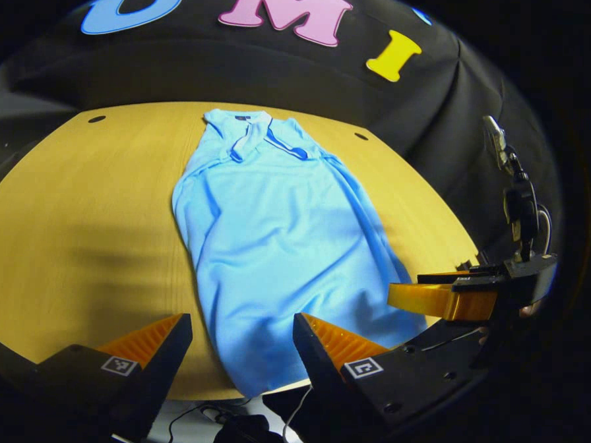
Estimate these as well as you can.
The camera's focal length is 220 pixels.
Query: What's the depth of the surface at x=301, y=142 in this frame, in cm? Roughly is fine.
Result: 44cm
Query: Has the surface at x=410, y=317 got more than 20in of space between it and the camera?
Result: No
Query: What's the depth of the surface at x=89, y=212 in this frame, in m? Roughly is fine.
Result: 0.16m
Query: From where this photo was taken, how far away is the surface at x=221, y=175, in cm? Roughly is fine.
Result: 28cm
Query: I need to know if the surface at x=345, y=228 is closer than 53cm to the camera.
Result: Yes
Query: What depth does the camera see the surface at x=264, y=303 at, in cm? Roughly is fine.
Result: 18cm
